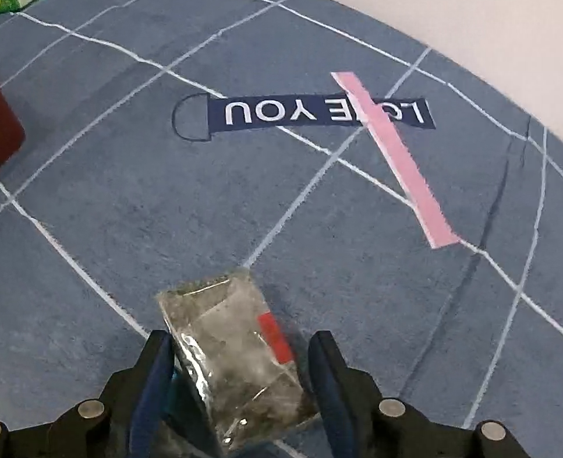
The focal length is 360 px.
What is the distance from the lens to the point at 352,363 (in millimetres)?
136

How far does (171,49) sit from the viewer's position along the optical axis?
22.3 cm

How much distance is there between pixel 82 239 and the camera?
15.0 centimetres

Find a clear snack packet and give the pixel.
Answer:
(236, 359)

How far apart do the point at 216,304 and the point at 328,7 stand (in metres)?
0.27

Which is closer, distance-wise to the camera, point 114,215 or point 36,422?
point 36,422

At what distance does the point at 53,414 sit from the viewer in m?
0.11

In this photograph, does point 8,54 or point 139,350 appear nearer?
point 139,350

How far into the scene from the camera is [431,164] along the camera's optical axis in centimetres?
19.1

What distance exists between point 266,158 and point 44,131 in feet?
0.45

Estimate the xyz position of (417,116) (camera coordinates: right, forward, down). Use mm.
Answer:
(87, 209, -71)

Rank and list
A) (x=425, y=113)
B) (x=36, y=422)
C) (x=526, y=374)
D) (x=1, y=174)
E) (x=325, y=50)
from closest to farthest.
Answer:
(x=36, y=422)
(x=526, y=374)
(x=1, y=174)
(x=425, y=113)
(x=325, y=50)

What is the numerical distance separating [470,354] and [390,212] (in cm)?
7.8

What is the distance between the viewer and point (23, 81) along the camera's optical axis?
0.20 metres

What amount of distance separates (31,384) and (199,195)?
11.8cm

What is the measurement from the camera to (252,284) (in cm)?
12.2

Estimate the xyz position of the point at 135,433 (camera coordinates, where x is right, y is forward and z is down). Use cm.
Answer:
(-3.2, 6.6, 4.6)

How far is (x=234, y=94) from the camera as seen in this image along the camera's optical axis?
0.20 metres
